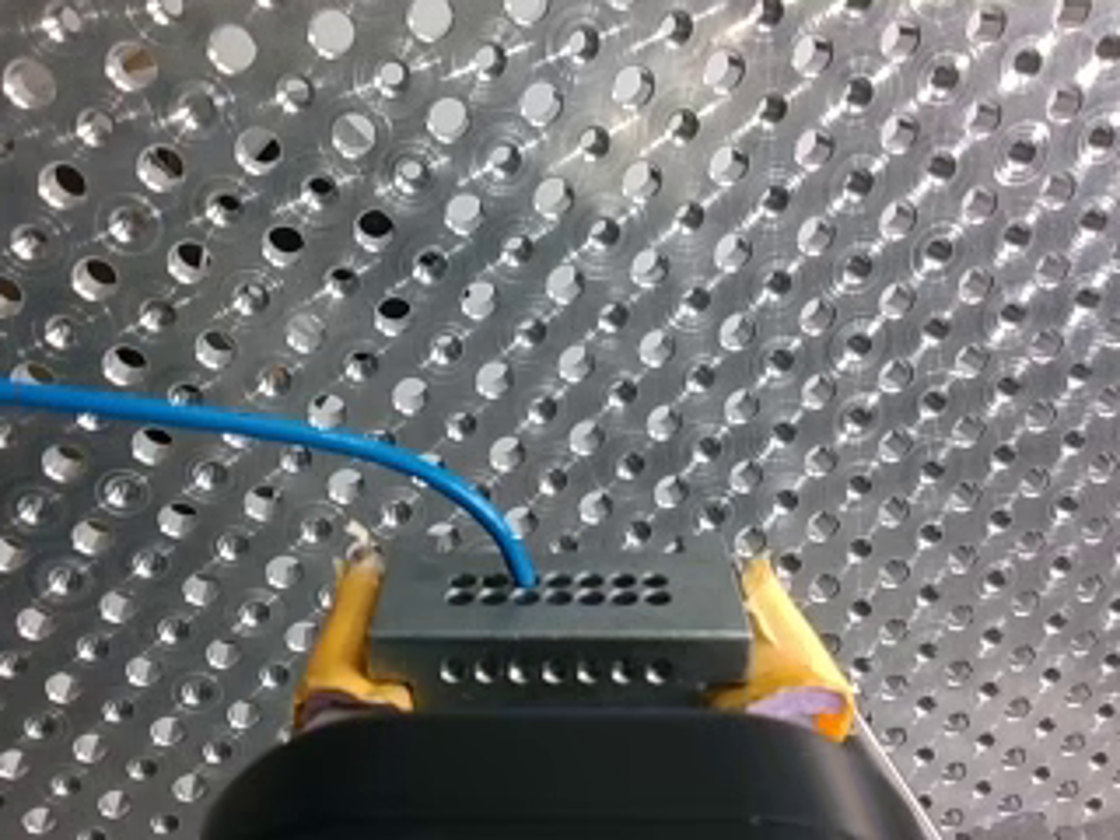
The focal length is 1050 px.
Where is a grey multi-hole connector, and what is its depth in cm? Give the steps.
Location: (628, 635)
Opposite edges: (373, 629), (751, 634)
Apparent size = √((751 - 373)² + (634 - 629)²) = 378 px
Physical size ≈ 4.1 cm
Distance from the camera = focal length × physical size / apparent size = 1050 × 4.1 / 378 = 11.4 cm
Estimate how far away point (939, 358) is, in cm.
26.7
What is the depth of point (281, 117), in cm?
21.8
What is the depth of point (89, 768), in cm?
27.9
